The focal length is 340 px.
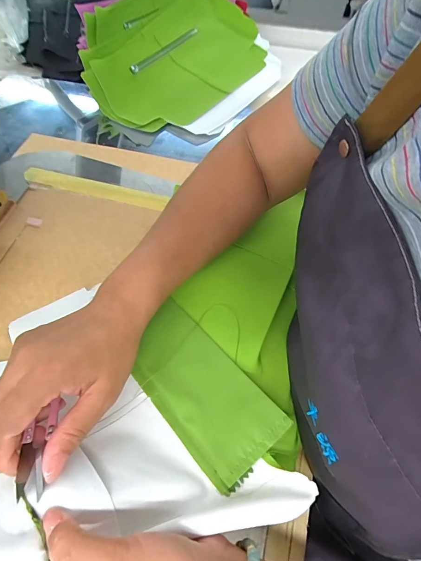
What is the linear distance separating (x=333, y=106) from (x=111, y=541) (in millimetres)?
332

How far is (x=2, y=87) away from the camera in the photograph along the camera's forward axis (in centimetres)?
63.5

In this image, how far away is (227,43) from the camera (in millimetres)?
588

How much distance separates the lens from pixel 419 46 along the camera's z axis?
21.5cm

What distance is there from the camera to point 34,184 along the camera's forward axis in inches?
17.00

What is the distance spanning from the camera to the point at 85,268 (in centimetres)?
36.8

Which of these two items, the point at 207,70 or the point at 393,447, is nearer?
the point at 393,447

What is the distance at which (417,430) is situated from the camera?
160 millimetres

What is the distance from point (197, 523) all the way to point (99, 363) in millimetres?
119

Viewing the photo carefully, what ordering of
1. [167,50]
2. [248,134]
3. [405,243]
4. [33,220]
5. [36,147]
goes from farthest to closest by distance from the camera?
[167,50]
[36,147]
[33,220]
[248,134]
[405,243]

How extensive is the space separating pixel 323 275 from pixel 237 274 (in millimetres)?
121

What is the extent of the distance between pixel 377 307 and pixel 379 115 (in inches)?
4.99

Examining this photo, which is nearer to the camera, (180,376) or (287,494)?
(287,494)

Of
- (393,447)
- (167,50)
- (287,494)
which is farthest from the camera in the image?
(167,50)

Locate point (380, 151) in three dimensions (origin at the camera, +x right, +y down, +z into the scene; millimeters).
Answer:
(113, -87, 244)

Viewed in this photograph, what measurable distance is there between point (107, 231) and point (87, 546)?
1.004 ft

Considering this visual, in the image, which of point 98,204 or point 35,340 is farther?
point 98,204

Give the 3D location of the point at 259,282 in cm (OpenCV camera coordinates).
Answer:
(4.8, 0.3, 35.8)

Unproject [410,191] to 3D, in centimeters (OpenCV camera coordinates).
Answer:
(10.6, -4.7, 19.4)

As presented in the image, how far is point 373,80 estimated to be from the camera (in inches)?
9.90

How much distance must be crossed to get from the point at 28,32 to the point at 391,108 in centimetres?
72.0

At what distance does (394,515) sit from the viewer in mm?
169

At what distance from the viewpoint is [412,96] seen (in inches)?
8.54
